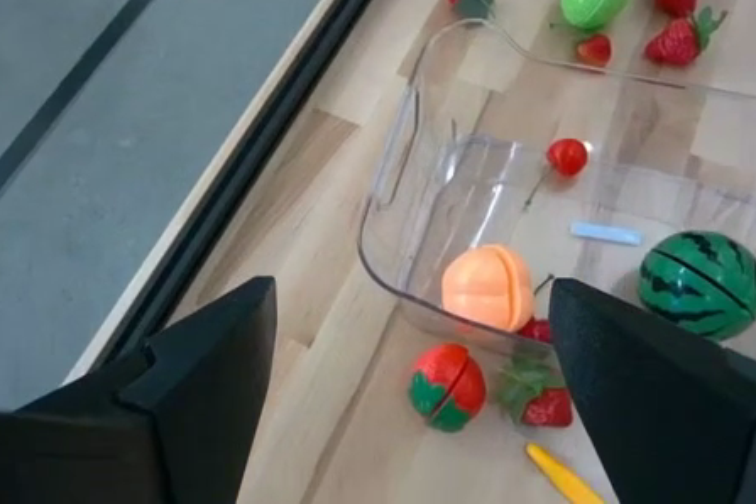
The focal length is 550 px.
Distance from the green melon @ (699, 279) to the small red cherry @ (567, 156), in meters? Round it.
0.12 meters
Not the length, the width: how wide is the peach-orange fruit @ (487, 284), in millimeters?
51 millimeters
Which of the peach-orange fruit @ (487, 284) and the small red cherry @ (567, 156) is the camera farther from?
the small red cherry
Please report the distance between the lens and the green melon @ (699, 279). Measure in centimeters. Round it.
29 centimeters
